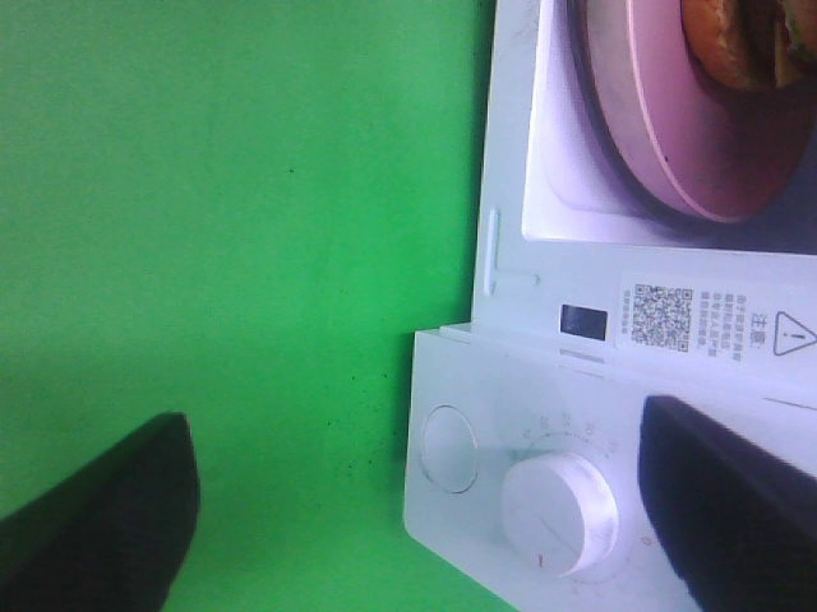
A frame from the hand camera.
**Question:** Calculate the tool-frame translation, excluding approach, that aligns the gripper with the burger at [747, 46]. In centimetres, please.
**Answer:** 16.7cm right, then 6.8cm up

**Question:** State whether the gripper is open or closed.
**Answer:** The gripper is open.

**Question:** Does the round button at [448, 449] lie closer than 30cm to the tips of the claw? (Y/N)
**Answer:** Y

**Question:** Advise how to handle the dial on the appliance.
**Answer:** Grip its sides and twist gently.

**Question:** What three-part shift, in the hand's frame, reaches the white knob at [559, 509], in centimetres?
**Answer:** 4.9cm right, then 6.9cm down, then 6.4cm forward

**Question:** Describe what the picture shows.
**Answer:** A white microwave-like appliance with a control dial and an open compartment holding a pink dish of food sits on a green surface, with two dark gripper fingers in the foreground.

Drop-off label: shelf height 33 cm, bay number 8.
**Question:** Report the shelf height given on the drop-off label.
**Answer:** The shelf height is 33 cm.

